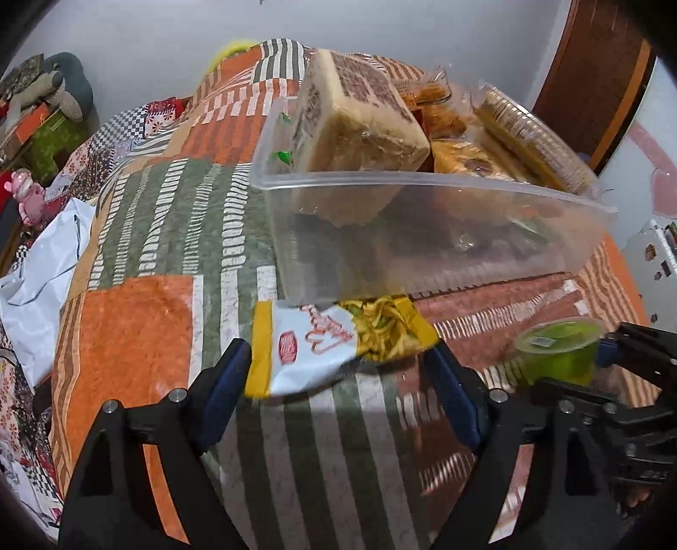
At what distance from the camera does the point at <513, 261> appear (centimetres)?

about 14 centimetres

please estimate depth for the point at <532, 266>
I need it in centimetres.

about 15 centimetres

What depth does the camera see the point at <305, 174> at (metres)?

about 0.08 metres

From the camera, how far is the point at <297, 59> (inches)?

about 15 inches

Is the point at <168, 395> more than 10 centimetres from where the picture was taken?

nope

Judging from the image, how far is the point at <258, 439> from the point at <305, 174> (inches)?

about 4 inches

